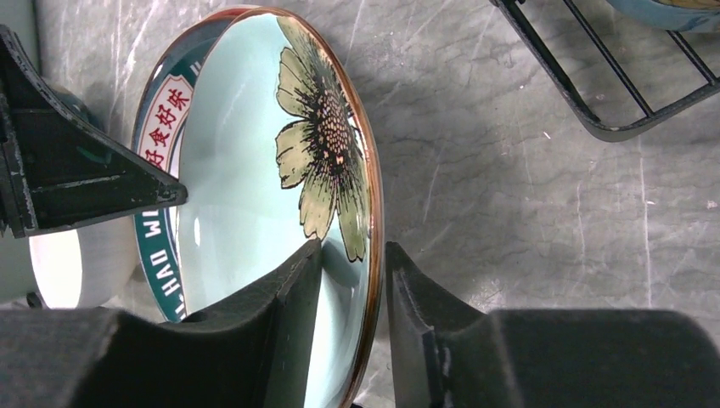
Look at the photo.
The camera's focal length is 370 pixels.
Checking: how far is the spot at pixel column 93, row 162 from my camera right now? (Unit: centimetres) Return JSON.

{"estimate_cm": 20.0}

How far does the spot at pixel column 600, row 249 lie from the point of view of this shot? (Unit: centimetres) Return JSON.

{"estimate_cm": 15.5}

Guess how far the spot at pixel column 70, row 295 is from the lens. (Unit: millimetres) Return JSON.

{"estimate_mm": 320}

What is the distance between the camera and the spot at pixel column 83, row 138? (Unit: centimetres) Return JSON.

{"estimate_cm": 19.4}

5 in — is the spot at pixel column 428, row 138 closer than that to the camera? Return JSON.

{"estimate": false}

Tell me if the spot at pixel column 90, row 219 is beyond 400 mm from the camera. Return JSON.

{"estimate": false}

